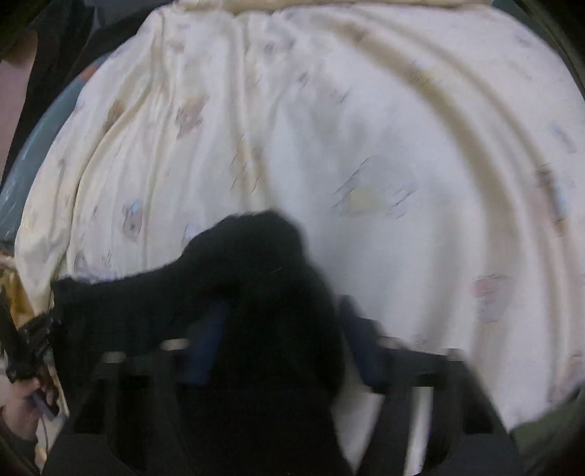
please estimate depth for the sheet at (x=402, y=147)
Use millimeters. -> 133mm
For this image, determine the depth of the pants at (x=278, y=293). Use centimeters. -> 11.7cm
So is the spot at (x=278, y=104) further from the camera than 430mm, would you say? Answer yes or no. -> No
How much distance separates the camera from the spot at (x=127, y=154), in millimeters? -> 253mm
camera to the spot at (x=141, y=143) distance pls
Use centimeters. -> 24.9cm
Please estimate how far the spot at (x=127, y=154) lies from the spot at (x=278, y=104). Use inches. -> 9.1in
